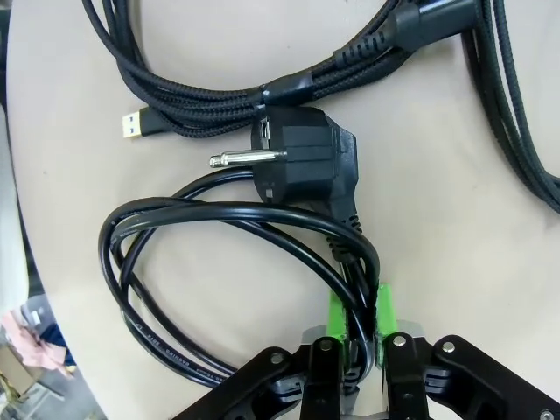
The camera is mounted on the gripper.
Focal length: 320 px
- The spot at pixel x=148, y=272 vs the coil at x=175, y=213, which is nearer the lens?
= coil at x=175, y=213
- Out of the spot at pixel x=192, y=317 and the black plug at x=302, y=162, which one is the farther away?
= spot at pixel x=192, y=317
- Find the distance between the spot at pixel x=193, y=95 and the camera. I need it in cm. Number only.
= 12.5
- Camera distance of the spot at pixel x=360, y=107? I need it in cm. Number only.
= 12.8
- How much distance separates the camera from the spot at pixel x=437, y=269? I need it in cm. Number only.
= 14.4
